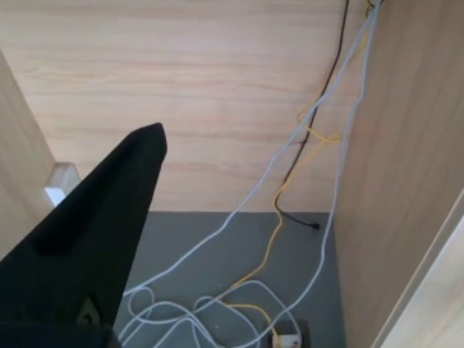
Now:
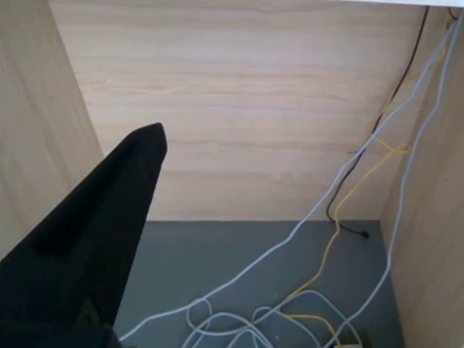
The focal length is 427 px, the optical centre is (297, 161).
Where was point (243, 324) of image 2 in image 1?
[183, 313]
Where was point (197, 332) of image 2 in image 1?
[136, 320]
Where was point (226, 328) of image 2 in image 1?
[166, 316]
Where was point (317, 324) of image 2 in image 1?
[256, 313]
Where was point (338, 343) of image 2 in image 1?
[274, 333]
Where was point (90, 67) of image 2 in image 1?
[20, 54]
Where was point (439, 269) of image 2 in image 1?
[365, 259]
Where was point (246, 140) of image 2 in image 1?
[186, 129]
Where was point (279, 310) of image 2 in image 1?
[220, 299]
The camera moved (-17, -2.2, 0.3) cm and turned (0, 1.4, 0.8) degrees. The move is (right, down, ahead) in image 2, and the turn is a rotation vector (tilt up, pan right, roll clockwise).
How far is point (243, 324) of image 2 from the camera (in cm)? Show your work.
In image 1: (183, 313)
Lens distortion: small
With the camera's turn undone = (183, 313) rotated by (0, -1.4, -0.8) degrees = (174, 316)
Disparity in x = 174 − 243 = -69 px
Pixels from centre = 174 − 297 = -123 px
Depth = (focal length × move right − pixels from centre × move ahead) ÷ disparity = (427 × (-17) − (-123) × 0.3) ÷ (-69) = (-7259 − (-36.9)) ÷ (-69) = -7222.1 ÷ (-69) = 104.7 cm
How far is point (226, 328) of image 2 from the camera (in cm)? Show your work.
In image 1: (166, 316)
Lens distortion: small
With the camera's turn undone = (166, 316) rotated by (0, -1.4, -0.8) degrees = (157, 319)
Disparity in x = 157 − 226 = -69 px
Pixels from centre = 157 − 297 = -140 px
Depth = (focal length × move right − pixels from centre × move ahead) ÷ disparity = (427 × (-17) − (-140) × 0.3) ÷ (-69) = (-7259 − (-42)) ÷ (-69) = -7217 ÷ (-69) = 104.6 cm
